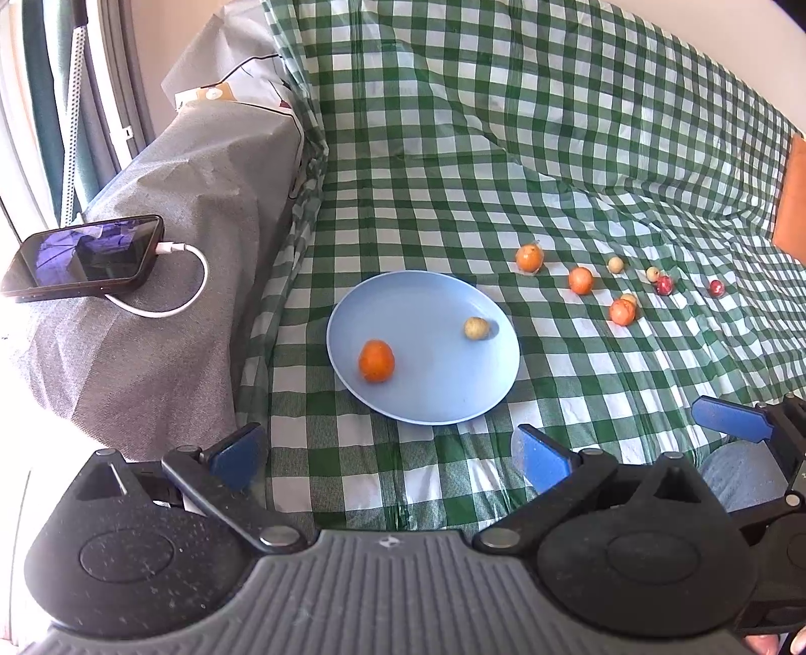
> Judging by the image, how wide do you think the light blue plate is, in meters? Just the number.
0.19
> Find the distance between the backrest and the camera. Give it in meters. Just the number.
0.57
> Which one's further back, the light blue plate or the phone?
light blue plate
> Tell me: the small yellowish fruit or the grey covered armrest, which is nearer the camera?
grey covered armrest
